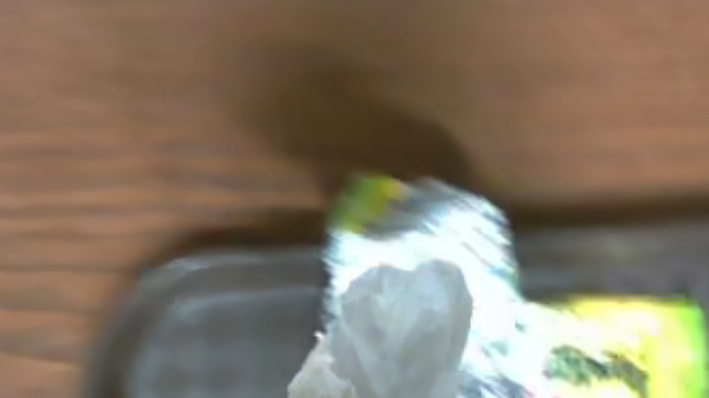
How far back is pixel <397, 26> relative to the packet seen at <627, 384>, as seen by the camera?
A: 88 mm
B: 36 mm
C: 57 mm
B
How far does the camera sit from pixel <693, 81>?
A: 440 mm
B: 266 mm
B
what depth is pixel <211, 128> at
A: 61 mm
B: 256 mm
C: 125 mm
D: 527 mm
B
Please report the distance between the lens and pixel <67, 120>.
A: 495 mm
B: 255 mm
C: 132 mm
B
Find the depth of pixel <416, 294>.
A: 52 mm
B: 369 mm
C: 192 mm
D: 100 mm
D
